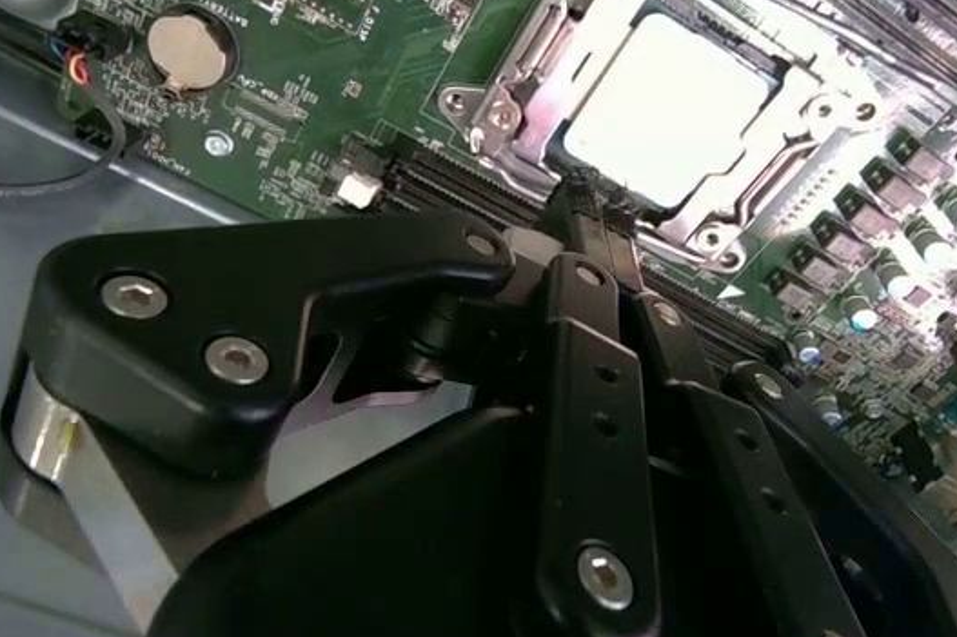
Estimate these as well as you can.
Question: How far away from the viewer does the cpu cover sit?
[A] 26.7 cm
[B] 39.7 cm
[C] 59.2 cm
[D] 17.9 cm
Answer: D

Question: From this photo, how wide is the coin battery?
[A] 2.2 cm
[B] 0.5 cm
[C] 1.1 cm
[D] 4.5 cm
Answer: A

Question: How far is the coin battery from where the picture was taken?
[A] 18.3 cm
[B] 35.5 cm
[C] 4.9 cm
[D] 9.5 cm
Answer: A

